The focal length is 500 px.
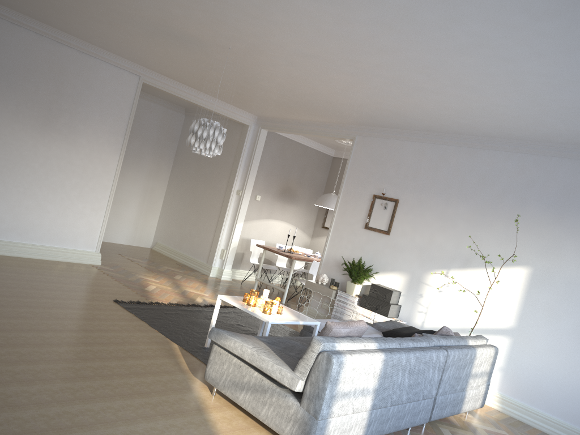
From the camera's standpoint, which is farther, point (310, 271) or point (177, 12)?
point (310, 271)

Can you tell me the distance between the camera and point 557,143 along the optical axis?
16.7 feet

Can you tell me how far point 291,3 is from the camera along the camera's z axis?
11.1ft

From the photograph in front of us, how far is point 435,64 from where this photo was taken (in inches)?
150

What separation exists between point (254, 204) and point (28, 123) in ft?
12.6

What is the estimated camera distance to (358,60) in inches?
165

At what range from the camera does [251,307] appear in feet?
14.8

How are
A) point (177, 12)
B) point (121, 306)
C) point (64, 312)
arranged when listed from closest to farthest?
point (177, 12)
point (64, 312)
point (121, 306)

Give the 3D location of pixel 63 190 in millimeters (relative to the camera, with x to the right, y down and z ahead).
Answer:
(-2924, -450, 6490)

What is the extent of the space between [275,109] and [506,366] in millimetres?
4516

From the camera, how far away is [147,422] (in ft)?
9.81

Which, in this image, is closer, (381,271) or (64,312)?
(64,312)

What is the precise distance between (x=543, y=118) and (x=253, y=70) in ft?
9.54

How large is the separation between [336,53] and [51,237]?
14.7 feet

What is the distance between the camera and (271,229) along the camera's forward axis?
30.3 feet

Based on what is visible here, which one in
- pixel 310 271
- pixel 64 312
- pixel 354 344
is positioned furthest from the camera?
pixel 310 271

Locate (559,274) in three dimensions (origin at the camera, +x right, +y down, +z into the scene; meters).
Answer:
(2.68, 0.49, 4.99)

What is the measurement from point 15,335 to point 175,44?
3.20 meters

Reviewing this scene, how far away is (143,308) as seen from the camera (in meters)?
5.36

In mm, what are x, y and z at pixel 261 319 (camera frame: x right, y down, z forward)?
(-236, 788, 4222)

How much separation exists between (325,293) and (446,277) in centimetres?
156

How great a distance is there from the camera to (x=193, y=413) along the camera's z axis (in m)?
3.27
